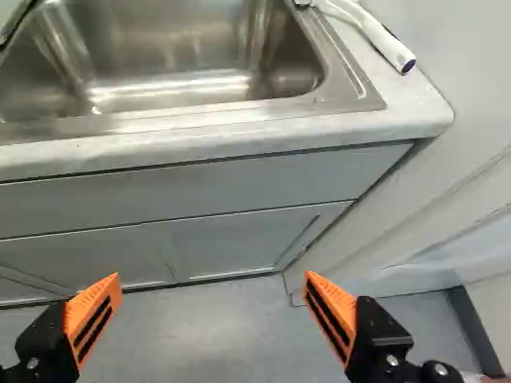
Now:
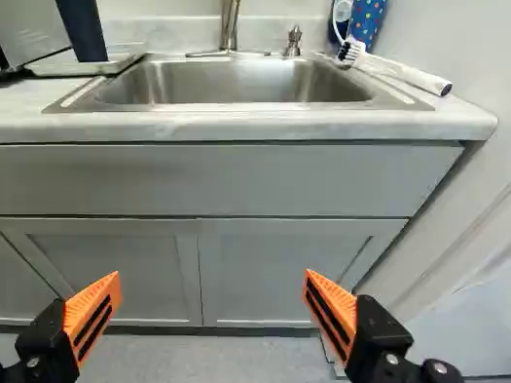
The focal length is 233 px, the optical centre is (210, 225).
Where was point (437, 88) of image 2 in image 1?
[399, 62]
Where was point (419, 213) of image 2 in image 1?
[364, 193]
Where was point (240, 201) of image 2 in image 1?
[184, 207]
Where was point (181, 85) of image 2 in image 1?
[101, 27]
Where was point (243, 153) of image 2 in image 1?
[174, 173]
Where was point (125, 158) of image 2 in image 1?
[39, 191]
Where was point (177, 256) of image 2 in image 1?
[135, 248]
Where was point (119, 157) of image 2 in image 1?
[32, 191]
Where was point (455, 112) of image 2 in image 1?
[407, 110]
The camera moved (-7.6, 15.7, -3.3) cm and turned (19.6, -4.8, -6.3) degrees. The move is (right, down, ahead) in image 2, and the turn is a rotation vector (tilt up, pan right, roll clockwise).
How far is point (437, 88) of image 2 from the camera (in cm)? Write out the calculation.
Same point in image 1: (399, 62)
Lens distortion: too large to triangulate
Depth by eye: about 40.0 cm
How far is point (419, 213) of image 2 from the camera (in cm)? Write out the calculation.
Same point in image 1: (364, 193)
Lens distortion: small
Corrected for the turn = (364, 193) rotated by (-19.6, 4.8, 6.3) degrees = (397, 294)
Parallax in y = 294 - 213 = 81 px
Pixels from centre = 294 - 225 = 69 px
Depth = (focal length * move down - pixels from centre * move ahead) / parallax = (233 * 15.7 - 69 * (-3.3)) / 81 = (3658.1 - (-227.7)) / 81 = 3885.8 / 81 = 48.0 cm
